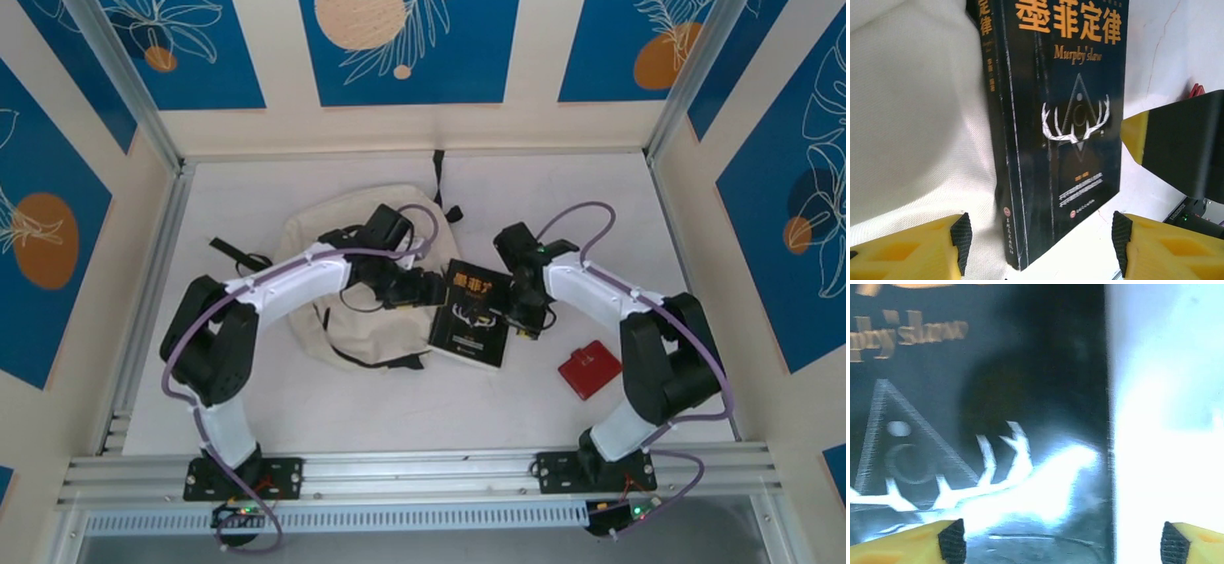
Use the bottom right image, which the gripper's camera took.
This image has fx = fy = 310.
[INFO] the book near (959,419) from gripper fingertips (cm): 5.3
